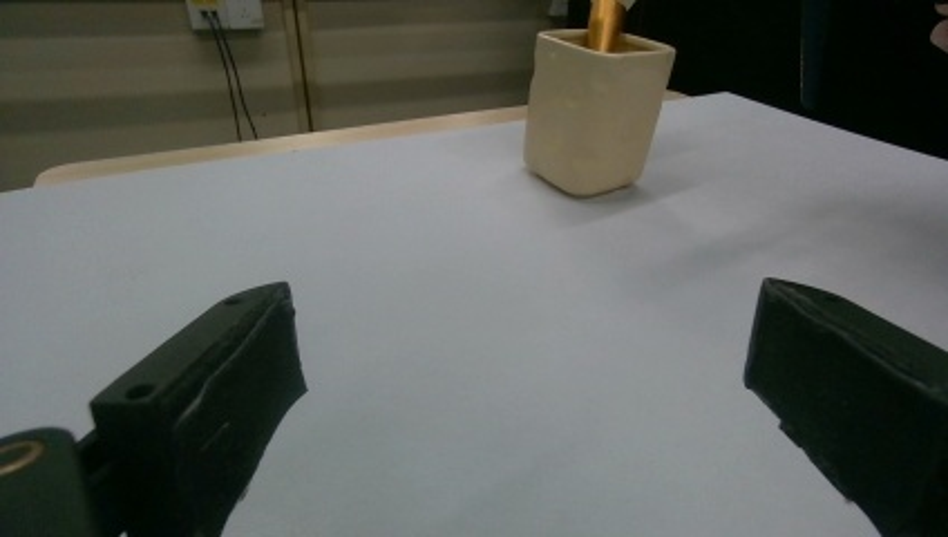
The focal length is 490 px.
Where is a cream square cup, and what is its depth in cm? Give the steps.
Position in the image: (598, 90)
Edge pixels: (586, 194), (604, 55)
Apparent size = √((604 − 586)² + (194 − 55)²) = 140 px
True size ≈ 9.9 cm
Depth = focal length × true size / apparent size = 490 × 9.9 / 140 = 34.6 cm
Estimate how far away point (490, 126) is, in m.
0.50
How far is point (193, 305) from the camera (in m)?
0.25
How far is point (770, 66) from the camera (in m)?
0.93
